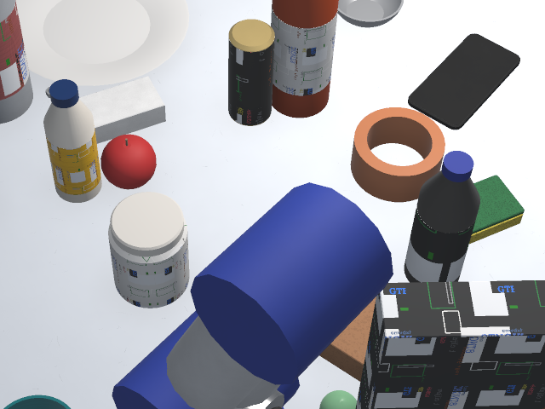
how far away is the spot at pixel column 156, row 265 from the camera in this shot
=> Somewhere near 118.1 centimeters.
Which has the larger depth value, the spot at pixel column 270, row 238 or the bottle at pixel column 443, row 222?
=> The bottle at pixel column 443, row 222 is deeper.
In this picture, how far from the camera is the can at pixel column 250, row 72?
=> Maybe 133.6 centimeters.
